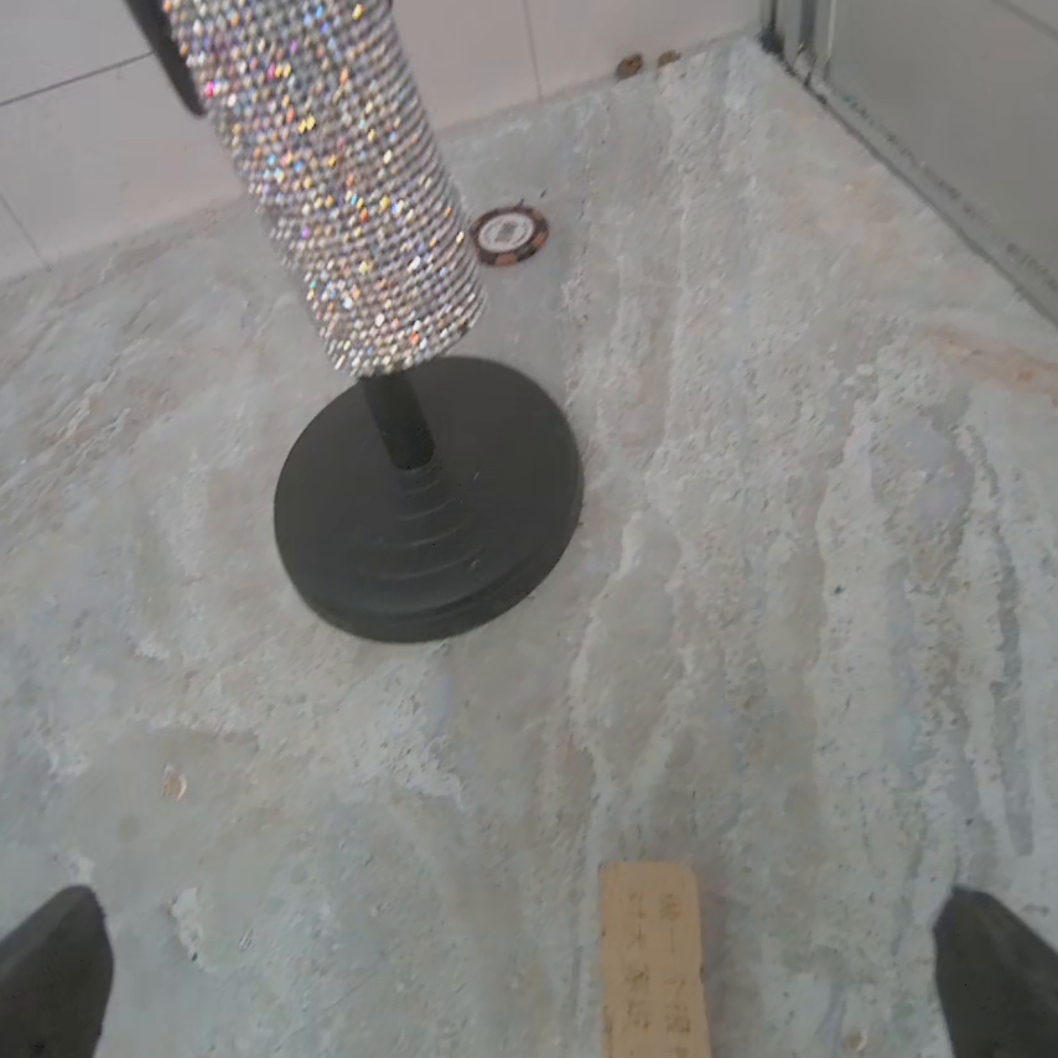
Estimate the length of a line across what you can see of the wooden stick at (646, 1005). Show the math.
True size ≈ 2.4 cm
Opposite edges: (602, 1006), (706, 1005)
Size in the image = √((706 − 602)² + (1006 − 1005)²) = 104 px
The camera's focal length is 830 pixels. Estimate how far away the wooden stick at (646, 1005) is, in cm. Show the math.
Distance from the camera = focal length × true size / size in the image = 830 × 2.4 / 104 = 19.2 cm
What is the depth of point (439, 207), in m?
0.166
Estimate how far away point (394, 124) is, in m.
0.152
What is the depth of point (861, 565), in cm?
26.3
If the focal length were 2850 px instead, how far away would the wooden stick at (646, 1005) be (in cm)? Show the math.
Distance from the camera = focal length × true size / size in the image = 2850 × 2.4 / 104 = 65.8 cm
